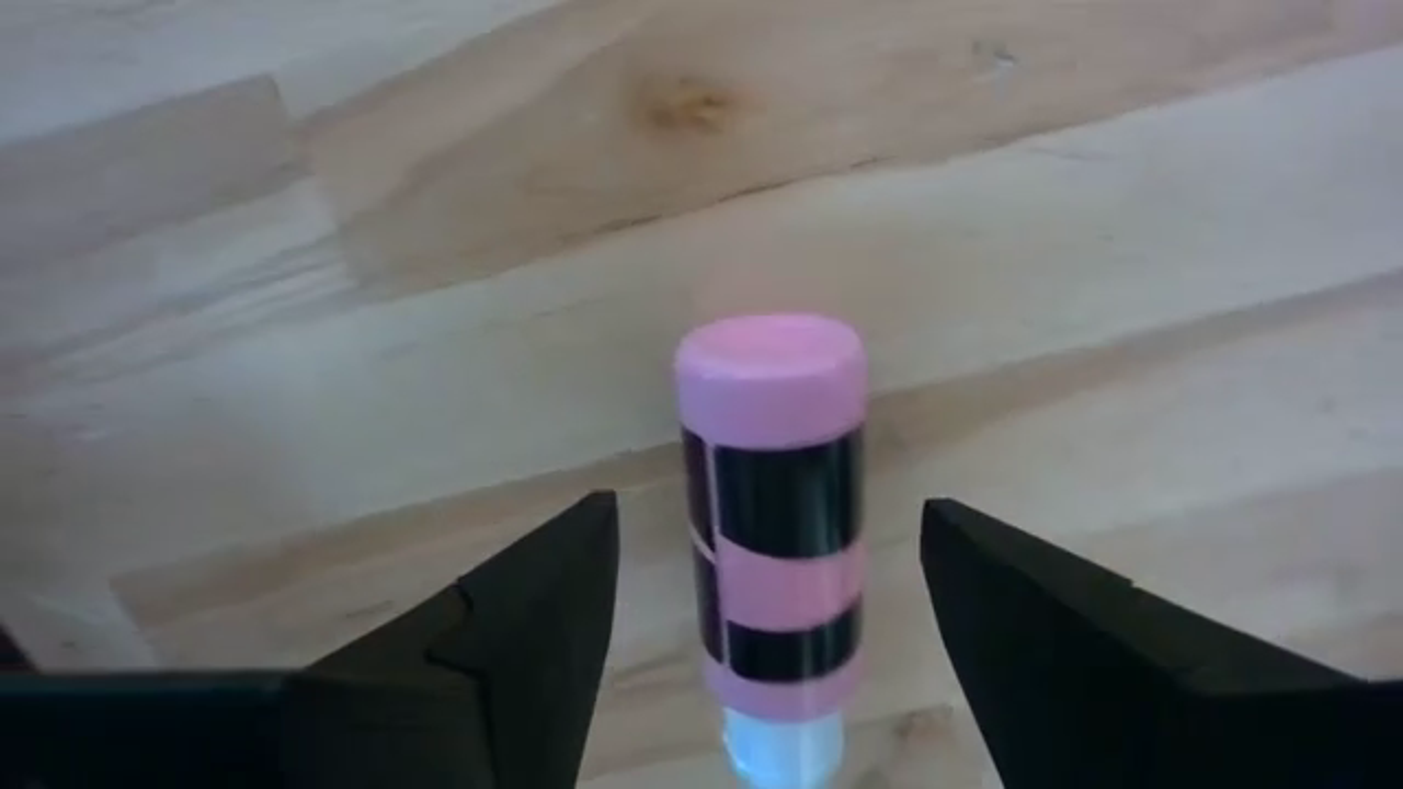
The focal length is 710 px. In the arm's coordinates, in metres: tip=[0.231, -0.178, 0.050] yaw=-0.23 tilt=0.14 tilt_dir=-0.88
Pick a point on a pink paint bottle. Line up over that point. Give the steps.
Pink paint bottle: pixel (766, 527)
Going straight down, the gripper lands at: (761, 489)
Offset right in the picture ≈ 0.002 m
Offset up in the picture ≈ -0.007 m
Picture right, in the arm's axes = (cos(yaw), sin(yaw)) = (cos(-0.23), sin(-0.23)) = (0.974, -0.228)
Picture up, in the arm's axes = (-sin(yaw), cos(yaw)) = (0.228, 0.974)
Move = offset right · picture right + offset up · picture up = 0.002 · (0.974, -0.228) + (-0.007) · (0.228, 0.974) = (0.000, -0.007) m
New position = tip + move = (0.231, -0.178) + (0.000, -0.007) = (0.231, -0.185) m
Distance to move = √(0.000² + (-0.007)²) = 0.007 m
Lined up before moving (within 0.02 m)? 0.007 < 0.02, so yes
